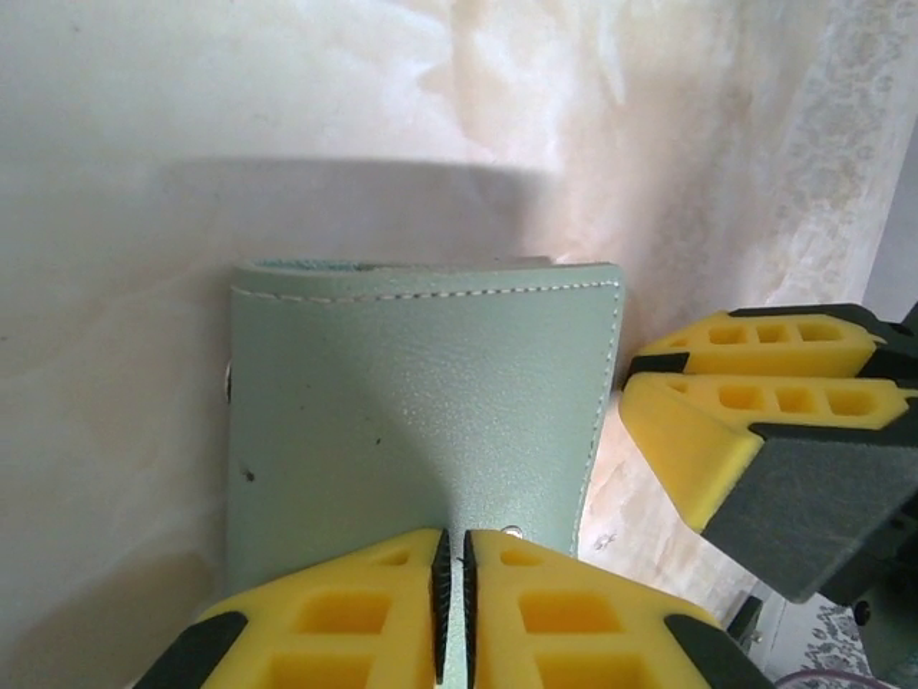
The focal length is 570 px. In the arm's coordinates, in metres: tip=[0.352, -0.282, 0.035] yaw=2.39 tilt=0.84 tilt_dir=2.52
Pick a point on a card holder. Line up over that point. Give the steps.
Card holder: pixel (418, 389)
Where the gripper would land: (454, 555)
Gap right in the image ≈ -0.005 m
Gap up in the image ≈ 0.032 m
Image right, in the arm's axes = (cos(yaw), sin(yaw)) = (cos(2.39), sin(2.39)) = (-0.731, 0.683)
Image up, in the arm's axes = (-sin(yaw), cos(yaw)) = (-0.683, -0.731)
Move = gap right × image right + gap up × image up = -0.005 × (-0.731, 0.683) + 0.032 × (-0.683, -0.731) = (-0.018, -0.027) m
Goal = tip + move = (0.352, -0.282) + (-0.018, -0.027) = (0.334, -0.309) m
Length of the move = √((-0.018)² + (-0.027)²) = 0.032 m
Lined up to begin with (within 0.02 m)? 0.032 ≥ 0.02, so no
